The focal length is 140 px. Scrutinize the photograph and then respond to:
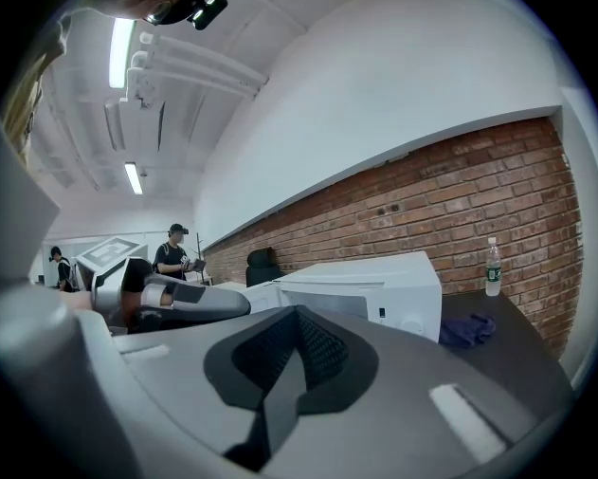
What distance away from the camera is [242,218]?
4.572 feet

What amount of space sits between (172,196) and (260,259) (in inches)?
167.46

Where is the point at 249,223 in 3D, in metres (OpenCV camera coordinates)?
(-0.489, -0.159, 1.376)

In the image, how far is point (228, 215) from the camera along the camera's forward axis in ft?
5.413

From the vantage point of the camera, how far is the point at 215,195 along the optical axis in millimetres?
1997

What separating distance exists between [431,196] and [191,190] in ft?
15.399

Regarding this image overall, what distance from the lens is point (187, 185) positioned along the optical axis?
3041mm

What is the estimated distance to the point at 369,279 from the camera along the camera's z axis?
28.1 centimetres

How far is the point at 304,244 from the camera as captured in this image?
3.390 ft

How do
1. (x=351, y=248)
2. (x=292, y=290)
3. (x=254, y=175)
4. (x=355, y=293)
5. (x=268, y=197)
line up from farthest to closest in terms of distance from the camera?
(x=254, y=175) > (x=268, y=197) > (x=351, y=248) > (x=292, y=290) > (x=355, y=293)

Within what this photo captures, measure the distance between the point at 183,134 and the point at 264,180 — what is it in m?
2.112

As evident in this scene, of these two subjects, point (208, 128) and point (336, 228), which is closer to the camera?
point (336, 228)

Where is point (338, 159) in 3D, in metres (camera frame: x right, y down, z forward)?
(0.199, -0.398, 0.647)

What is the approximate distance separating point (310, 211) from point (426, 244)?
704 mm

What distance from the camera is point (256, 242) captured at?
1.497 metres

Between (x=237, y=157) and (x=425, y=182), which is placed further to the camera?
(x=237, y=157)

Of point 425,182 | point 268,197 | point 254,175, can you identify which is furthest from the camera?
point 254,175

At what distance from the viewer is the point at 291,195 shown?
2.931 ft

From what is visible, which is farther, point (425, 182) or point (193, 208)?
point (193, 208)

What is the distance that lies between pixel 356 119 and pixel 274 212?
91.9cm

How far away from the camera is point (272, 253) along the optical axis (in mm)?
1254

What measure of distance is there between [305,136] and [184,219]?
4.399 meters

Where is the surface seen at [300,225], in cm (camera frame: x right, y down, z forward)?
(1.4, -10.4, 104.0)
